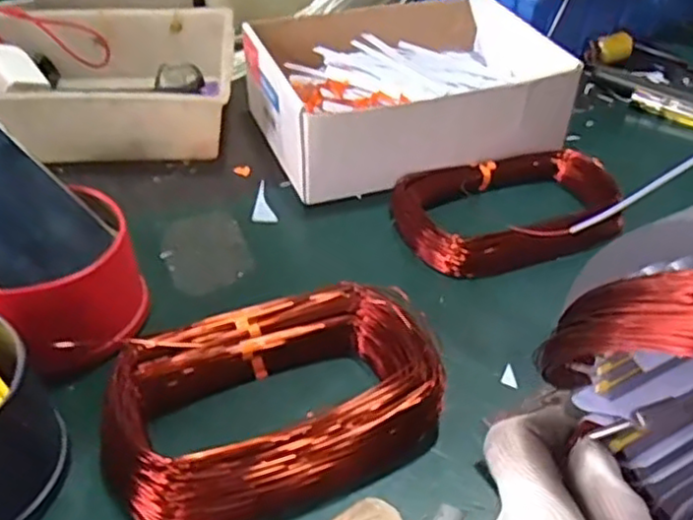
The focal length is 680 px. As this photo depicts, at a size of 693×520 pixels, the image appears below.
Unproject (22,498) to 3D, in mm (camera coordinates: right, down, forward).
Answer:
(-155, 114, 323)

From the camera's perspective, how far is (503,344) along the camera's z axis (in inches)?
16.61

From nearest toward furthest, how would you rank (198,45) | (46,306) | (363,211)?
(46,306) → (363,211) → (198,45)

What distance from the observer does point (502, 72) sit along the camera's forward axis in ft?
2.110

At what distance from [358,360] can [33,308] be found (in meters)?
0.185

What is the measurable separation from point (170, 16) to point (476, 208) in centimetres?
35.3

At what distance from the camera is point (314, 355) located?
0.417m

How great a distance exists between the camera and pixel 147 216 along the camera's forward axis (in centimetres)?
52.1

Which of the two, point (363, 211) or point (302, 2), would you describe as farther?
point (302, 2)

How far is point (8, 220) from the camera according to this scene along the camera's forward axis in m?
0.407

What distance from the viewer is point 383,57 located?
632 millimetres

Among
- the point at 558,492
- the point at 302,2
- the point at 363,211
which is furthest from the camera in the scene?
the point at 302,2

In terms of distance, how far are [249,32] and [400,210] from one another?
212 millimetres

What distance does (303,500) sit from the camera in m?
0.337

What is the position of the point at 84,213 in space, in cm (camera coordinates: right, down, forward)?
(-16.1, -2.8, 43.0)

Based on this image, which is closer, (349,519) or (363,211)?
(349,519)

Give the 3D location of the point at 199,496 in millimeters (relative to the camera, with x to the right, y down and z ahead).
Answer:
(-71, 114, 321)

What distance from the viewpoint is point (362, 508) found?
31.8cm

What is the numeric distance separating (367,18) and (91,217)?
0.345 m

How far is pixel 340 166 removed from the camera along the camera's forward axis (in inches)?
20.75

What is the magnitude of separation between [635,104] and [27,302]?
1.905ft

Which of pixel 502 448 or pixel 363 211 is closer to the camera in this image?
pixel 502 448

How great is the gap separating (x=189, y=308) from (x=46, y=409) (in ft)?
0.405
